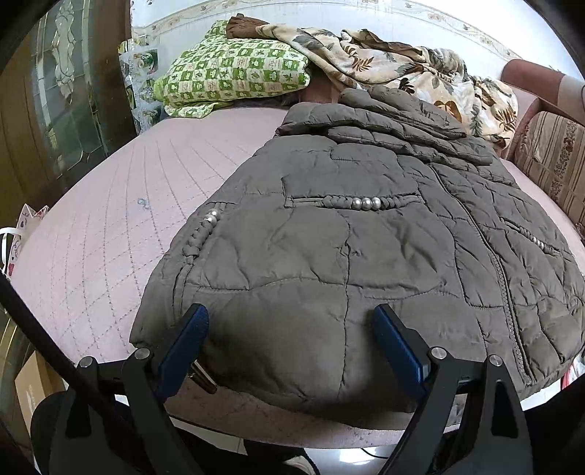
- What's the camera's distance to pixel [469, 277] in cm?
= 12.3
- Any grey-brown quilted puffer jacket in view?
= yes
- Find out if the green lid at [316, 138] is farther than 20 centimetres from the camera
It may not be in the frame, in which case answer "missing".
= missing
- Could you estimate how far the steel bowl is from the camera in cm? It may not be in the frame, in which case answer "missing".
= missing
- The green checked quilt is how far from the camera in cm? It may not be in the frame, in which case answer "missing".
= 49.0
